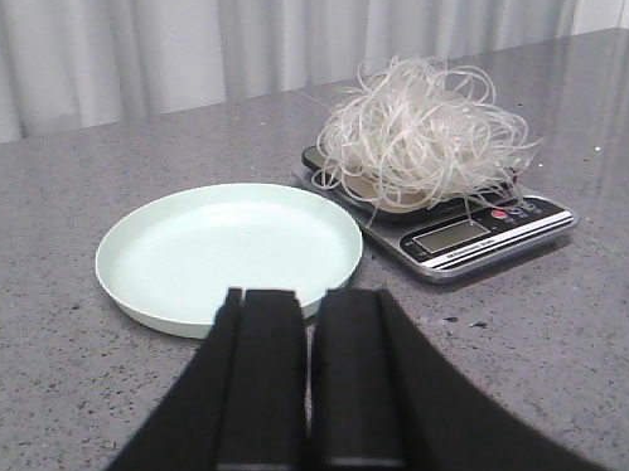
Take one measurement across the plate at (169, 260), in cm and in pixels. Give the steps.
Actual span ≈ 17.8 cm
Edges: (100, 282), (359, 231)
Apparent span = √((359 − 100)² + (282 − 231)²) = 264 px
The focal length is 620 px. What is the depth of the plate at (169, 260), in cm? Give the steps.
Distance = focal length × actual span / apparent span = 620 × 17.8 / 264 = 41.8 cm
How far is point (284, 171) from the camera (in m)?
0.59
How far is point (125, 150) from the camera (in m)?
0.65
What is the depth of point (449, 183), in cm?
43.8
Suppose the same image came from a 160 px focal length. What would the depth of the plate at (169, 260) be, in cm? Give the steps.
Distance = focal length × actual span / apparent span = 160 × 17.8 / 264 = 10.8 cm
